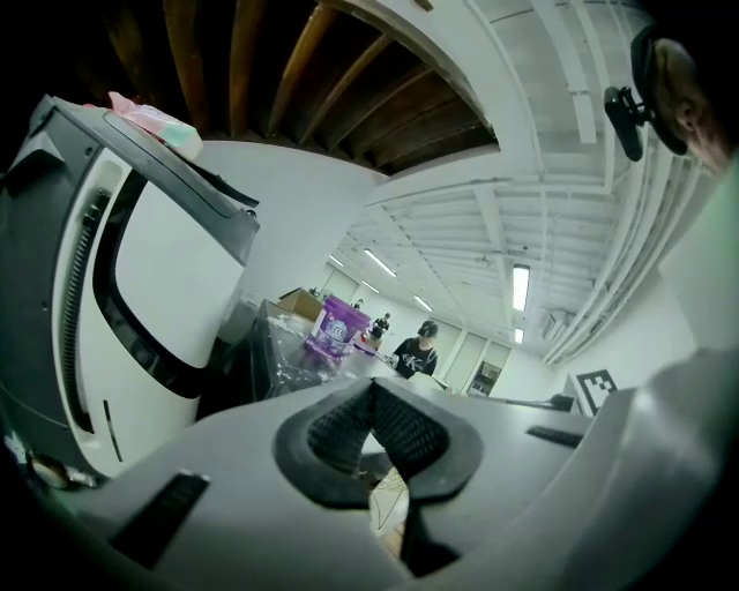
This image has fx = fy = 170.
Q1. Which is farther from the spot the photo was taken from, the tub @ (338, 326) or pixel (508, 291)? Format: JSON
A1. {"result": "pixel (508, 291)"}

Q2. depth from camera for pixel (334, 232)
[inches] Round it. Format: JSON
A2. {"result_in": 67}

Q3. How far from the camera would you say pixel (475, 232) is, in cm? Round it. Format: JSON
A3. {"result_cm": 200}

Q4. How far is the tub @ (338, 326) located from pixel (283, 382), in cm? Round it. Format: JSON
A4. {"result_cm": 25}

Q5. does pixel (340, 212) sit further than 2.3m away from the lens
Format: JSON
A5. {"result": false}

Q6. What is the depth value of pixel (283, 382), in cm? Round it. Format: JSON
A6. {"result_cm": 25}

